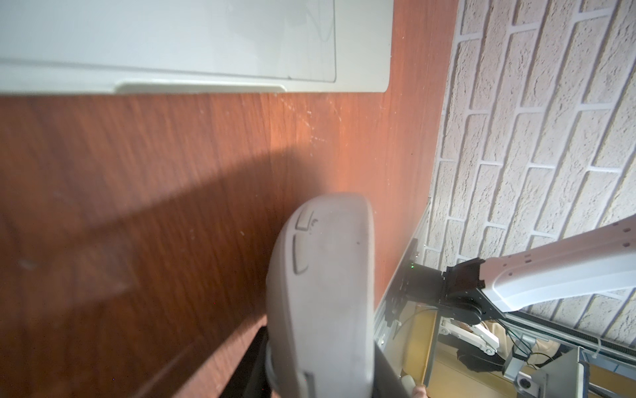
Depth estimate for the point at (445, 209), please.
around 25.7 in
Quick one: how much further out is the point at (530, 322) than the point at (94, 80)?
around 21.9 in
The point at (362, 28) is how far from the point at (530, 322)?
around 32.6 in
